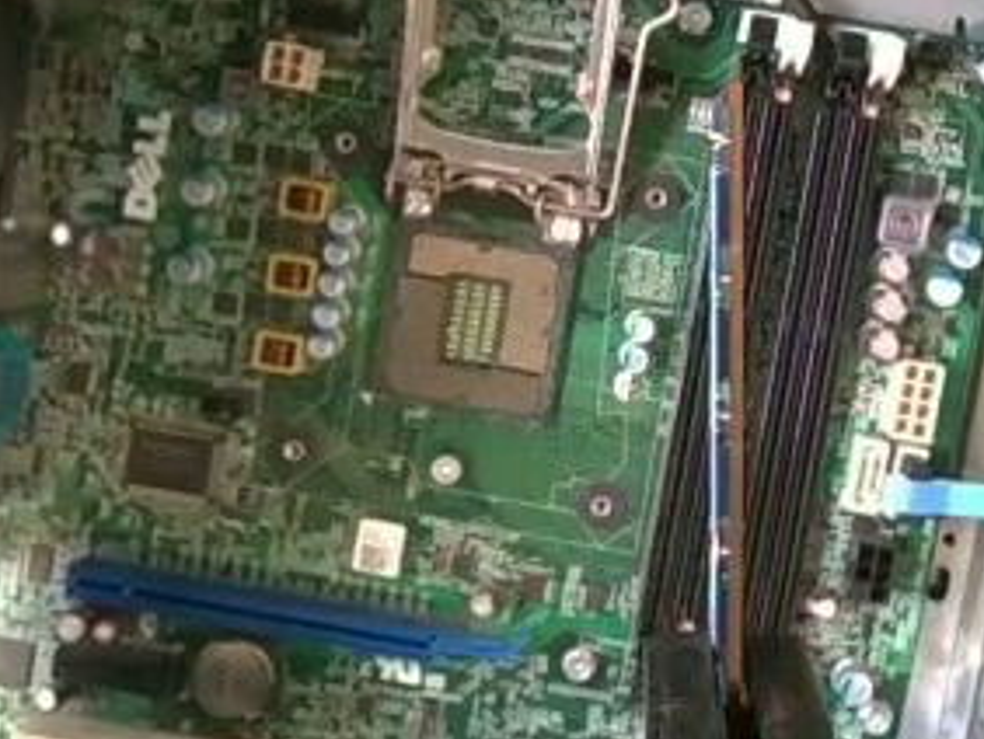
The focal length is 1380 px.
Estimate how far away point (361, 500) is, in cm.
33.2
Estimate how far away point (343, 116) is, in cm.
32.8
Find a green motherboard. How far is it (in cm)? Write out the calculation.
Location: (326, 413)
Edge pixels: (36, 380), (660, 497)
Span in the image = sqrt((660 - 36)^2 + (497 - 380)^2) = 635 px
True span ≈ 15.3 cm
Depth = focal length * true span / span in the image = 1380 * 15.3 / 635 = 33.3 cm
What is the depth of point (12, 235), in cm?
32.9
